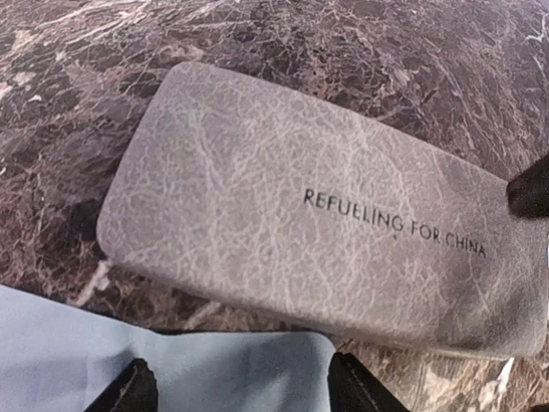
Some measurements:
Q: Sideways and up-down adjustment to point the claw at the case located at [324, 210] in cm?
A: 2.1 centimeters to the right, then 4.6 centimeters up
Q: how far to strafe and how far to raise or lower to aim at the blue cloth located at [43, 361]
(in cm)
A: 6.5 centimeters to the left, then 0.1 centimeters down
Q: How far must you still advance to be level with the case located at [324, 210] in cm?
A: 1.6 centimeters
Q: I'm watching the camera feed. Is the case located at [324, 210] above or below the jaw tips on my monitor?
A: above
